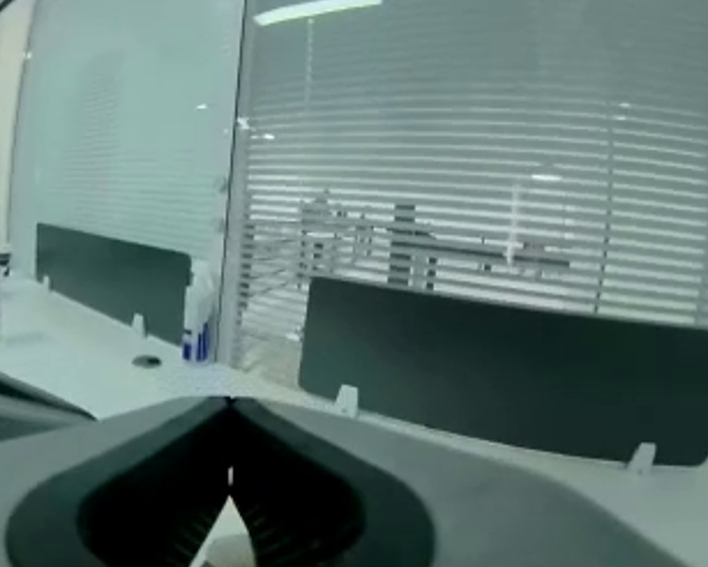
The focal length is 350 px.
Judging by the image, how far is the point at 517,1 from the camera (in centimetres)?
51.6

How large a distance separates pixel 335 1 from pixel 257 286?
63.4 cm

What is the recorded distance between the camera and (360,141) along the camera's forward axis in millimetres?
632

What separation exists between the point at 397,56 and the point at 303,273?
1.495 ft

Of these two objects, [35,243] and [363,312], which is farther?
[35,243]

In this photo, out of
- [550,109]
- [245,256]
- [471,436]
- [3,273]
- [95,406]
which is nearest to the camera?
[95,406]

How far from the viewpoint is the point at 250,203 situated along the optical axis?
0.707 metres

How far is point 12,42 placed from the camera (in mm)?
945

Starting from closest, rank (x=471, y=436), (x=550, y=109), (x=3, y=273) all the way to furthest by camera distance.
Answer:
(x=550, y=109)
(x=471, y=436)
(x=3, y=273)

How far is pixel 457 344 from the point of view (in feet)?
1.978

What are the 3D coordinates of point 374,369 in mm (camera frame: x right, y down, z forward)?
(39, 153, 649)

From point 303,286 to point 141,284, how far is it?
442 millimetres

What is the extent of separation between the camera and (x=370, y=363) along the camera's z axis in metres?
0.649

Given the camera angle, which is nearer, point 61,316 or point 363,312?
point 363,312

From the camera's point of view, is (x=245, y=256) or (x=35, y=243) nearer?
(x=245, y=256)

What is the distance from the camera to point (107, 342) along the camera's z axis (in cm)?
71.3

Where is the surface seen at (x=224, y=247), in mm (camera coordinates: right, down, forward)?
(-282, -75, 735)

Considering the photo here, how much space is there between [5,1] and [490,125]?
253.1 centimetres

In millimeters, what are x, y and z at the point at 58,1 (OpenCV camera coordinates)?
(-1143, -1176, 791)

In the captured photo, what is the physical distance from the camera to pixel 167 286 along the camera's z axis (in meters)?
0.763

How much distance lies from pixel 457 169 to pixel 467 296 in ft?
0.688

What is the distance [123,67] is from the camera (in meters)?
0.749

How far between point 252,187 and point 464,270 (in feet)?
1.458
